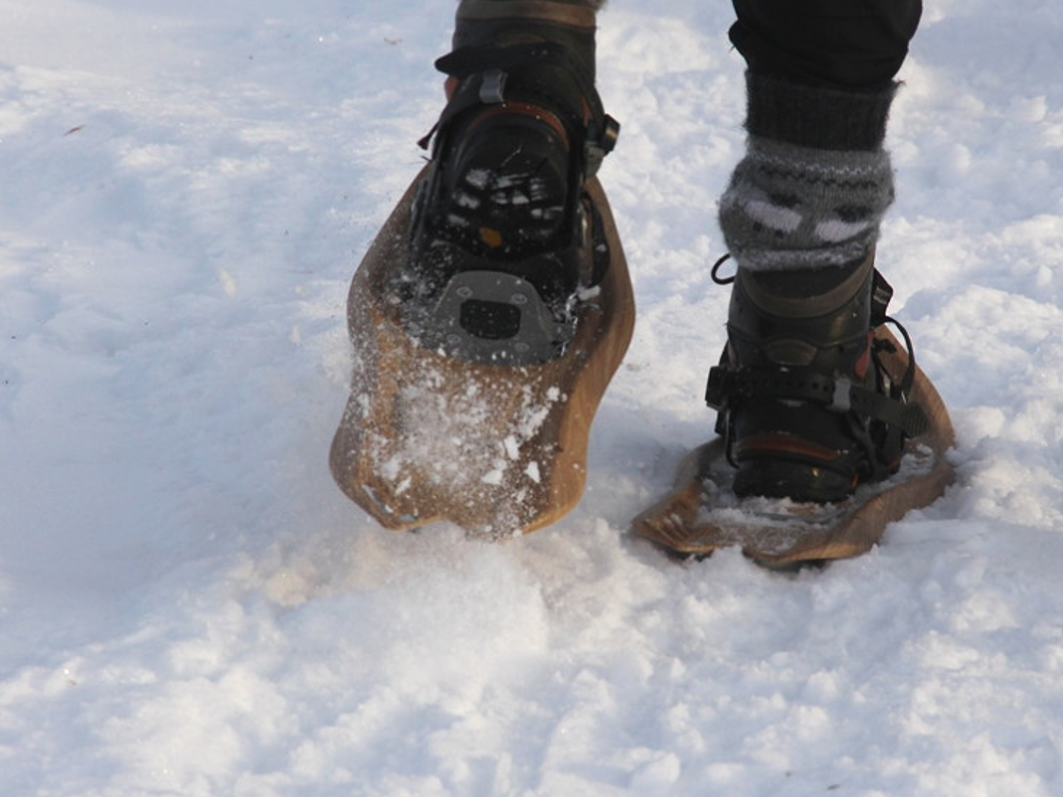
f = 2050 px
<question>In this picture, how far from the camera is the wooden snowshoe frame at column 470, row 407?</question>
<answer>Approx. 142.3 centimetres</answer>
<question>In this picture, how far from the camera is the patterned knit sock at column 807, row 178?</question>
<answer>Approx. 143.9 centimetres</answer>
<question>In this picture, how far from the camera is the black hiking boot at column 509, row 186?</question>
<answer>Approx. 135.2 centimetres</answer>
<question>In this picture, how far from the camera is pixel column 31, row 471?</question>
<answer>Approx. 154.5 centimetres</answer>
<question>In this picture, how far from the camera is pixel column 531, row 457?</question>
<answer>Approx. 142.7 centimetres</answer>
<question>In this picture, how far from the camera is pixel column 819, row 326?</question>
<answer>Approx. 151.5 centimetres</answer>
